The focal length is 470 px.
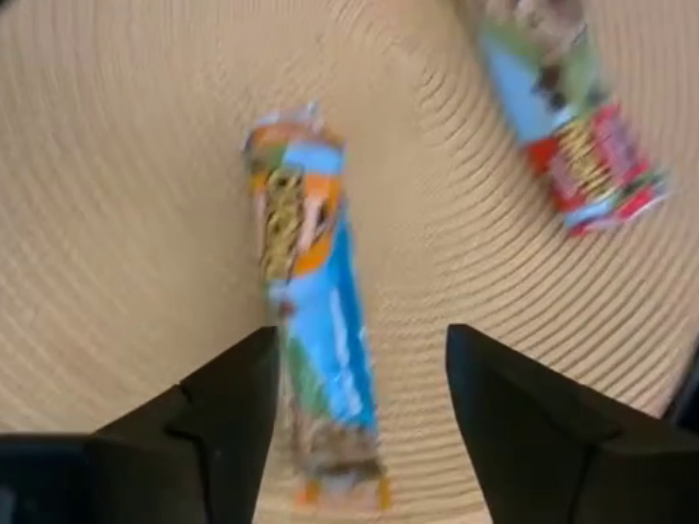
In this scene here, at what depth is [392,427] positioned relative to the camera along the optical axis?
18.1 centimetres

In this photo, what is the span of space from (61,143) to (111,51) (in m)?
0.032

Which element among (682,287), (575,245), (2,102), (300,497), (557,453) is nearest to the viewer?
(557,453)

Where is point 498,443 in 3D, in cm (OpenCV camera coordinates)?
(2.6, 3.1, 8.3)

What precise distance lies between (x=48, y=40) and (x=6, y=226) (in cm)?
5.6

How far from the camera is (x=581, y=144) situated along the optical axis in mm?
179

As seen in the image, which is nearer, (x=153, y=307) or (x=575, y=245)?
(x=153, y=307)

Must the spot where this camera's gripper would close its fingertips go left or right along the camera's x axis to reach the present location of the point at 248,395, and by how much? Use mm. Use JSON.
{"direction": "left", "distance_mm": 21}

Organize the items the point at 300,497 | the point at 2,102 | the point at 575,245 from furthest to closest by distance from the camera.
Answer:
the point at 575,245 > the point at 300,497 > the point at 2,102

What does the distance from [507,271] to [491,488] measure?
0.372 ft

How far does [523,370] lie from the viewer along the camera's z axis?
8.2 cm

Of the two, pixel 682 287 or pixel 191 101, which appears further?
pixel 682 287

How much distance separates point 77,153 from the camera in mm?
138

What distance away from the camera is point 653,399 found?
22.0 cm

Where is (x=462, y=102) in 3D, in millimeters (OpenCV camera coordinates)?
(41, -58, 175)

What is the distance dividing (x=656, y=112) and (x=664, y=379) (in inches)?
4.67

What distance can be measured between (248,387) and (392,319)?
0.341 ft

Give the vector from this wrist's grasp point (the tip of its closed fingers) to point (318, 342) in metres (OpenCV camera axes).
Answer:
(-0.014, 0.005, 0.035)

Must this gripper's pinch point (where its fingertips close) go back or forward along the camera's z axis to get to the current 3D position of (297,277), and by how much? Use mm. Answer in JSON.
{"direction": "forward", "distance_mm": 30}

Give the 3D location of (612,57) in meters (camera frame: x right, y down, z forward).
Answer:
(0.105, -0.082, 0.195)

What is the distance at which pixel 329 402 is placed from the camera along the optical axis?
0.486 feet

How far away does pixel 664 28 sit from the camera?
20.1 cm

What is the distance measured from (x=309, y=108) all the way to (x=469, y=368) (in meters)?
0.105

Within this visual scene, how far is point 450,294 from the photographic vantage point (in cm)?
18.1

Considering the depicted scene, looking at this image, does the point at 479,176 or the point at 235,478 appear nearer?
the point at 235,478

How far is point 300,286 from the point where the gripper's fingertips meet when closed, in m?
0.038

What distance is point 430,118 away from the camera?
17.3 centimetres
